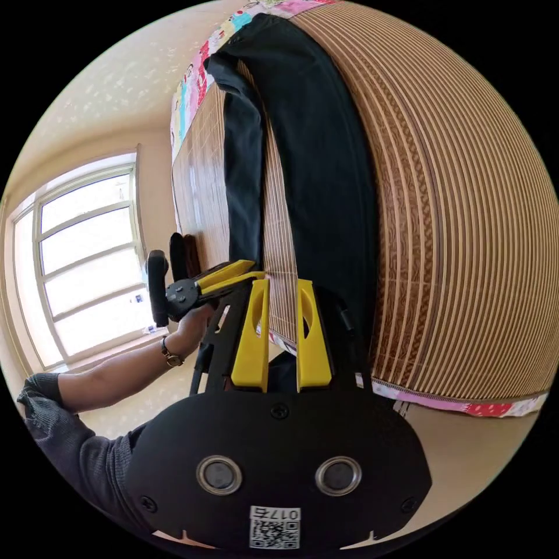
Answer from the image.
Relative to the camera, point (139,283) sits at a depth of 1178mm.
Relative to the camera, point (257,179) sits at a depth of 231mm.
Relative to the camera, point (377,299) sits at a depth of 145mm.
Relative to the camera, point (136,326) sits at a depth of 1196mm.
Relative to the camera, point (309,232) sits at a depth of 181mm.
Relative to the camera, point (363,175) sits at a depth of 115mm.
